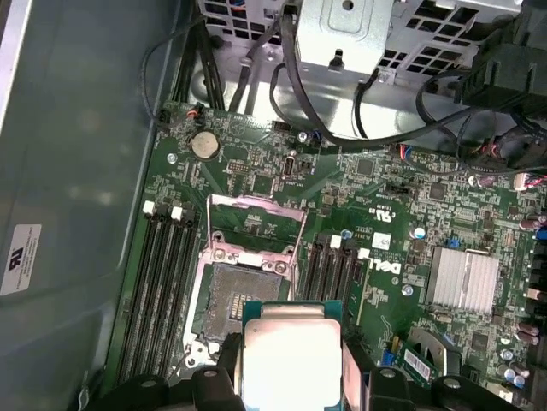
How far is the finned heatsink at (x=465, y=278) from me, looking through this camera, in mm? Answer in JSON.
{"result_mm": 246}
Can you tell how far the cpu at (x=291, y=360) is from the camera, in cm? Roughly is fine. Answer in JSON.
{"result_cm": 15}
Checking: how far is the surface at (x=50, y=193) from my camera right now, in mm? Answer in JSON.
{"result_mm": 153}
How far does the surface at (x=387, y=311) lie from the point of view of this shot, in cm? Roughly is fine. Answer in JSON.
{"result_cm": 25}
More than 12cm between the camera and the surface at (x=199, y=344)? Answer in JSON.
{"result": true}
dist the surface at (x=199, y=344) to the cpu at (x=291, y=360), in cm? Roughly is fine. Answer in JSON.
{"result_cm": 12}
